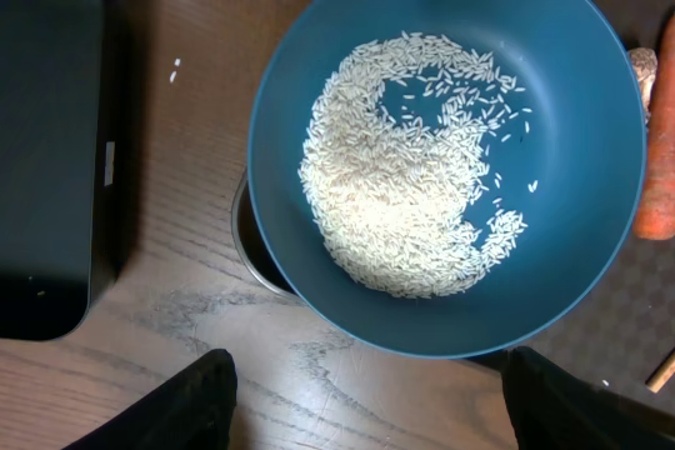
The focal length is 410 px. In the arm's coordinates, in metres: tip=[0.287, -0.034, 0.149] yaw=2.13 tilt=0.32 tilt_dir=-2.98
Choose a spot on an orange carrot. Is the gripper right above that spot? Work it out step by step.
Orange carrot: at (660, 211)
Spot straight below the gripper: (338, 243)
Offset right in the picture ≈ 0.195 m
Offset up in the picture ≈ 0.019 m
Picture right, in the arm's axes = (cos(yaw), sin(yaw)) = (cos(2.13), sin(2.13)) = (-0.531, 0.848)
Picture up, in the arm's axes = (-sin(yaw), cos(yaw)) = (-0.848, -0.531)
Move = offset right × picture right + offset up × picture up = 0.195 × (-0.531, 0.848) + 0.019 × (-0.848, -0.531) = (-0.120, 0.155) m
Target = tip + move = (0.287, -0.034) + (-0.120, 0.155) = (0.167, 0.121) m
Distance to move = √((-0.120)² + 0.155²) = 0.196 m
Lined up (within 0.02 m)? 0.196 ≥ 0.02, so no
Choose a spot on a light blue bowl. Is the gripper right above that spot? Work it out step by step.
Light blue bowl: at (551, 41)
Spot straight below the gripper: (338, 243)
Offset right in the picture ≈ 0.114 m
Offset up in the picture ≈ 0.113 m
Picture right, in the arm's axes = (cos(yaw), sin(yaw)) = (cos(2.13), sin(2.13)) = (-0.531, 0.848)
Picture up, in the arm's axes = (-sin(yaw), cos(yaw)) = (-0.848, -0.531)
Move = offset right × picture right + offset up × picture up = 0.114 × (-0.531, 0.848) + 0.113 × (-0.848, -0.531) = (-0.156, 0.037) m
Target = tip + move = (0.287, -0.034) + (-0.156, 0.037) = (0.131, 0.003) m
Distance to move = √((-0.156)² + 0.037²) = 0.160 m
Lined up (within 0.02 m)? 0.160 ≥ 0.02, so no
